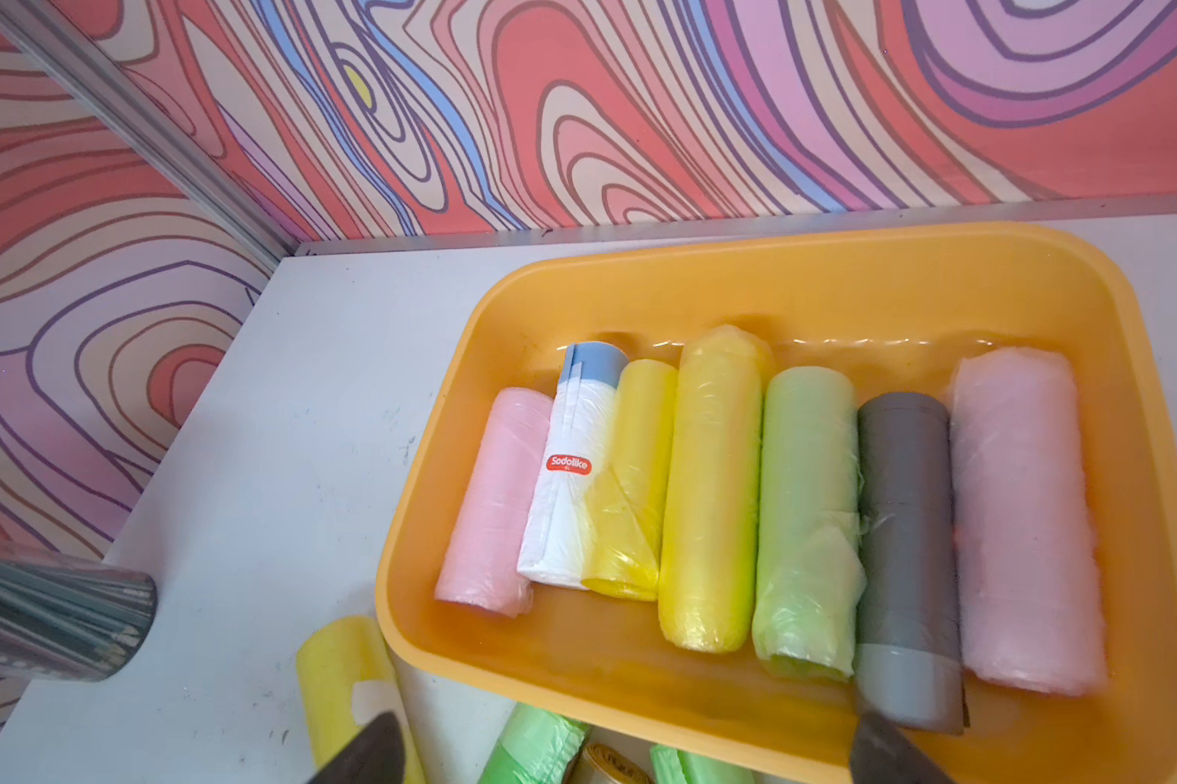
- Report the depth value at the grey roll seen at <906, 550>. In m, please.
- 0.233 m
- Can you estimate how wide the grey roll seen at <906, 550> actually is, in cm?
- 4.1 cm
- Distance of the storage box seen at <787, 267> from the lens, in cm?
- 29.7 cm
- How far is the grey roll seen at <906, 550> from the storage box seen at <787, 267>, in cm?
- 16.0 cm
